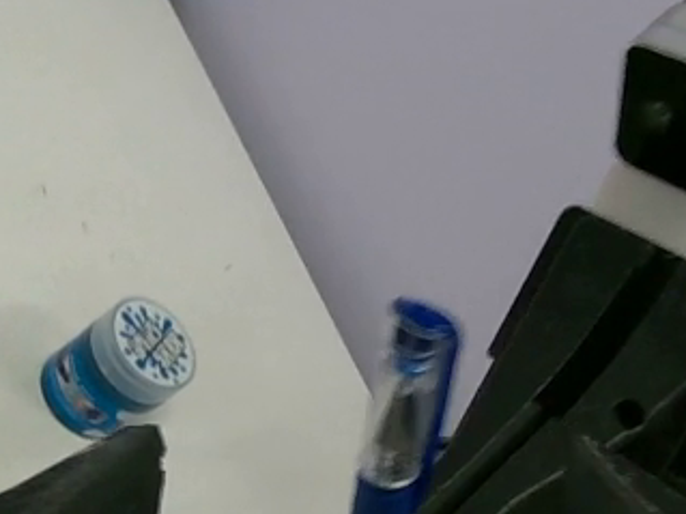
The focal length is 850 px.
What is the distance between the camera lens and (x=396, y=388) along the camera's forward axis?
0.131 meters

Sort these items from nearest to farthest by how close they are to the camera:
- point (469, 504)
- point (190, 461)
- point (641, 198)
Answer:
1. point (469, 504)
2. point (641, 198)
3. point (190, 461)

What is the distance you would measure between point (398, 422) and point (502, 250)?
0.680 meters

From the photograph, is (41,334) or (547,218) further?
(547,218)

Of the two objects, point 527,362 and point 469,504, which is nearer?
point 469,504

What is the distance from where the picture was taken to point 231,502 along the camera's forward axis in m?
0.583

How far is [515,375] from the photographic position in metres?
0.206

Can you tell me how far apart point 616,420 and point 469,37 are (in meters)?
0.668

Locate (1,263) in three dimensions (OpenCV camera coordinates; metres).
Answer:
(-0.214, 0.005, 0.545)

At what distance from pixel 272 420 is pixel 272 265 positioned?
0.178m

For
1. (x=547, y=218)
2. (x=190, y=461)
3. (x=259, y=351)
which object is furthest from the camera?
(x=547, y=218)

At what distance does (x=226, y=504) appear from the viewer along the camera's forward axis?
1.896 feet

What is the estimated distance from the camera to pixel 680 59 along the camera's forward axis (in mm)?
212

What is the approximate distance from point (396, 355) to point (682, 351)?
10.1 cm

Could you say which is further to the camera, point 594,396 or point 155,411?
point 155,411

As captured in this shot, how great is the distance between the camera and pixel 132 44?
32.36 inches

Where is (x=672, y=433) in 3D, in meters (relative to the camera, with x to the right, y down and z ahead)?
(0.082, 0.044, 0.203)

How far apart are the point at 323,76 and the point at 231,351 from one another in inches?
13.44

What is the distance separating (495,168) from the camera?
801 mm

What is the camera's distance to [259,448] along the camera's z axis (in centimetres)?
63.7

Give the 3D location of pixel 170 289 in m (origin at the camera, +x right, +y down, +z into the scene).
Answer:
(-0.133, 0.026, 0.664)

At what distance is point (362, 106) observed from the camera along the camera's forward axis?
868mm

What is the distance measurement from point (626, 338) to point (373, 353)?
0.654 metres
